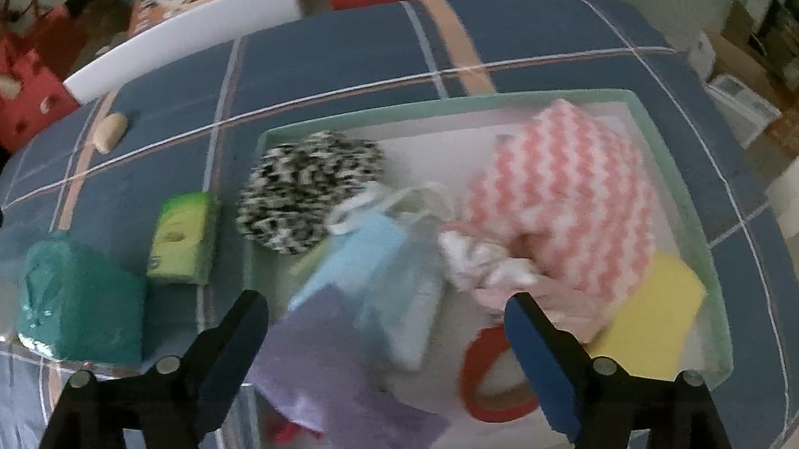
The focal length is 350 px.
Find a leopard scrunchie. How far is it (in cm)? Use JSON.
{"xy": [304, 186], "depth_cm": 20.3}
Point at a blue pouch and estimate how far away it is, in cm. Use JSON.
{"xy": [377, 271], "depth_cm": 16.5}
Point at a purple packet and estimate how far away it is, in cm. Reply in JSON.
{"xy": [343, 411], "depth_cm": 12.7}
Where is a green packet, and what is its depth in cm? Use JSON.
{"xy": [180, 237], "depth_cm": 20.7}
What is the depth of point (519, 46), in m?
0.294
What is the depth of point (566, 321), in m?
0.138
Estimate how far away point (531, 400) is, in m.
0.151
